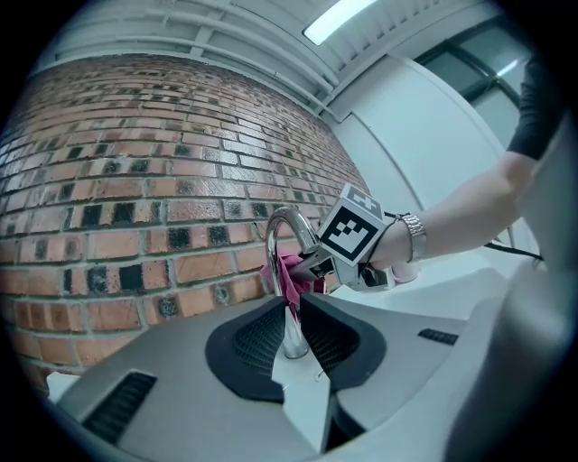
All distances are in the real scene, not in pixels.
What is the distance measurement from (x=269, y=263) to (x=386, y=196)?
1409 millimetres

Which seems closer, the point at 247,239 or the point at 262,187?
the point at 247,239

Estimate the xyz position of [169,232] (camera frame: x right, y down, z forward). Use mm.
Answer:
(-236, 7, 211)

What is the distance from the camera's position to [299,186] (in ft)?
1.73

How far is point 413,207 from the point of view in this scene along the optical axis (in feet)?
3.25

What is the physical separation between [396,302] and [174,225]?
0.59 meters

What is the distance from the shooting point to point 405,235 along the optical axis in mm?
150

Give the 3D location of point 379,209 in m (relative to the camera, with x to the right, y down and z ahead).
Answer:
(0.116, -0.025, 0.159)

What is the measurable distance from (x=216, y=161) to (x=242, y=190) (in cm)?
11.6

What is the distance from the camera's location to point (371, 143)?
1211mm

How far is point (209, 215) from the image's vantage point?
27.5 centimetres

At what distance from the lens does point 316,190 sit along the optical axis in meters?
0.60

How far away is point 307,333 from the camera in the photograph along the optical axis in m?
0.09

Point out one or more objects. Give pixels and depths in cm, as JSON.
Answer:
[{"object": "cloth", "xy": [293, 278], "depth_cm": 23.5}, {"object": "faucet", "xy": [272, 236], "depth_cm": 23.3}]

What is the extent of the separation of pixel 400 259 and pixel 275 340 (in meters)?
0.19

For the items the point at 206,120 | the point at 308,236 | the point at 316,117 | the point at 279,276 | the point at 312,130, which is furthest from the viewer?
the point at 316,117

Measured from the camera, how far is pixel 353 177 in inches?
43.42

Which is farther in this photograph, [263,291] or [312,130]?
[312,130]
